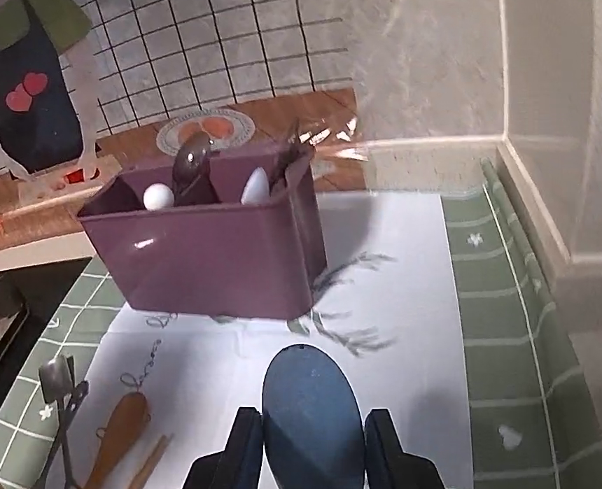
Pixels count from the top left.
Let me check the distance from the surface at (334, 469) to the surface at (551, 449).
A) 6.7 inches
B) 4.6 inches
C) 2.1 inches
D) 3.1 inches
A) 6.7 inches
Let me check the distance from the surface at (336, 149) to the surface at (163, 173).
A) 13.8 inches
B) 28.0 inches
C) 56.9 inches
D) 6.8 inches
D) 6.8 inches
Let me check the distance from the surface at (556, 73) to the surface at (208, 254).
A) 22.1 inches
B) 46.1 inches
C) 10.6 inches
C) 10.6 inches
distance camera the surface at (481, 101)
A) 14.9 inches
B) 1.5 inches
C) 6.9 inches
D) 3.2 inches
A) 14.9 inches
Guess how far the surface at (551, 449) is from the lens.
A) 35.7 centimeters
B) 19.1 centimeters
B) 19.1 centimeters
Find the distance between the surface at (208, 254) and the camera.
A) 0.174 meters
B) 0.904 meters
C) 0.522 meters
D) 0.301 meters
D) 0.301 meters
